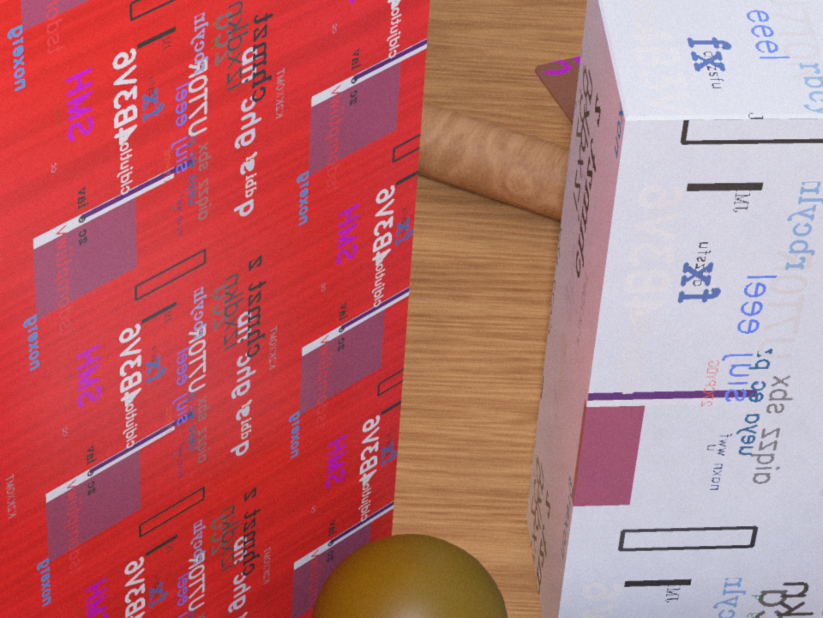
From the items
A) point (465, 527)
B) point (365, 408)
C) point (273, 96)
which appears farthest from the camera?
point (465, 527)

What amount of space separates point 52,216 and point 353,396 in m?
0.151

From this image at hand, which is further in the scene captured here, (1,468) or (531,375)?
(531,375)

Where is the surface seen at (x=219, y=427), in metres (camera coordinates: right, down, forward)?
(-0.050, 0.031, 0.720)

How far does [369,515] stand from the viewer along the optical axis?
798 mm

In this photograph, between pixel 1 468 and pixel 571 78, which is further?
pixel 571 78

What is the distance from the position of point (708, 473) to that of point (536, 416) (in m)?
0.139

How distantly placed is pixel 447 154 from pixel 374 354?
0.224 m

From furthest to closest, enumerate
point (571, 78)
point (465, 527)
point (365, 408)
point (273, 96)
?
1. point (571, 78)
2. point (465, 527)
3. point (365, 408)
4. point (273, 96)

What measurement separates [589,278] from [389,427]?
3.10 inches

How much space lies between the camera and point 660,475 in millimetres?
767

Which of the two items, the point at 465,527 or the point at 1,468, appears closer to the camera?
the point at 1,468

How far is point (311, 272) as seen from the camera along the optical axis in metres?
0.711

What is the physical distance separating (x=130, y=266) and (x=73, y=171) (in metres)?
0.040

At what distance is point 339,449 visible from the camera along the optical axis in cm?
76.7

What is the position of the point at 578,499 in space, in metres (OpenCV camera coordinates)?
(0.046, 0.053, 0.771)

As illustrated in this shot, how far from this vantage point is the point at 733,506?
0.778 m

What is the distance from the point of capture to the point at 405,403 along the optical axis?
2.957ft

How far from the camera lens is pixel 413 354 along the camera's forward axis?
3.014 feet

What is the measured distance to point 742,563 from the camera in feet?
2.608

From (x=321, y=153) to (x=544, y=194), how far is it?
28.0cm

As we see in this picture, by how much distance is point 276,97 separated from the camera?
66.1 centimetres

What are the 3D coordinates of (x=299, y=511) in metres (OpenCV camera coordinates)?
(-0.031, 0.056, 0.770)
